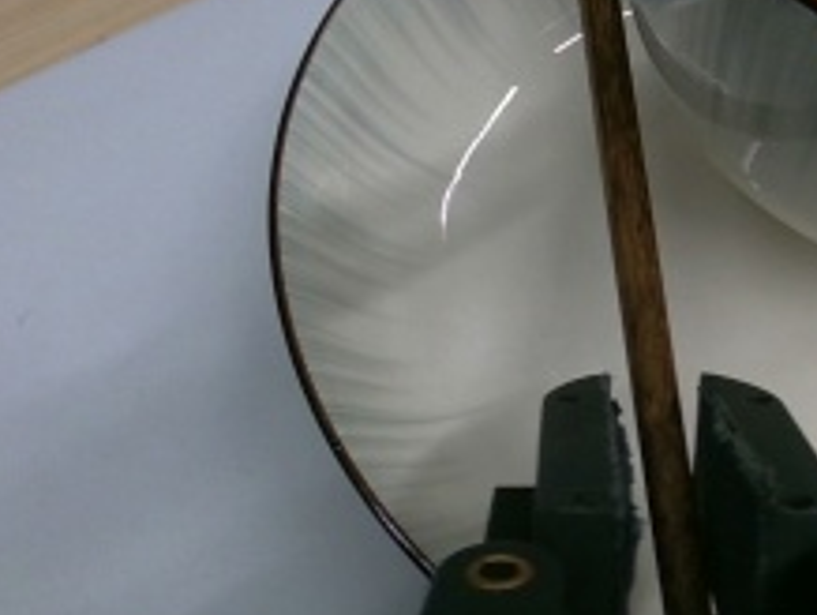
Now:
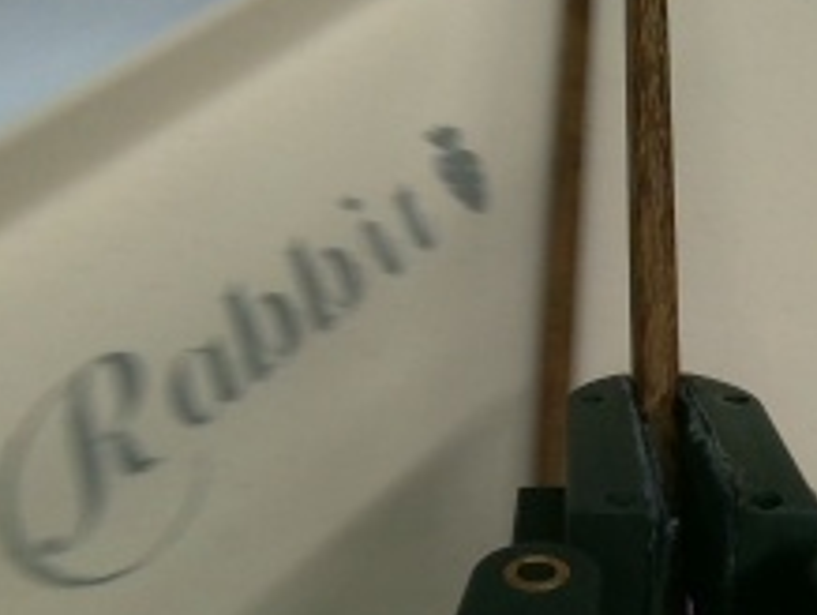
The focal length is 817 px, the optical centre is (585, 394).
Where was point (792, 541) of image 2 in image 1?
on the gripper
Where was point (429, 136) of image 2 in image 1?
out of view
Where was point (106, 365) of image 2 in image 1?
out of view
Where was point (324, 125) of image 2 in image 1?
out of view
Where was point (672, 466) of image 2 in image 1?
on the gripper
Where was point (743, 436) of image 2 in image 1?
on the gripper
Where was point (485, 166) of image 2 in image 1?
out of view
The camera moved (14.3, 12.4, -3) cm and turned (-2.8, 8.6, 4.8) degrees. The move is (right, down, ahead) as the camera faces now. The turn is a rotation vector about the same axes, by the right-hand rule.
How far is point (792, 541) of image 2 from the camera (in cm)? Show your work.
Match in image 1: it moves with the camera, so can't triangulate
Estimated depth ≈ 7.3 cm
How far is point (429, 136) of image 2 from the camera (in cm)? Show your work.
Match in image 1: out of view, so can't triangulate
Estimated depth ≈ 16.3 cm
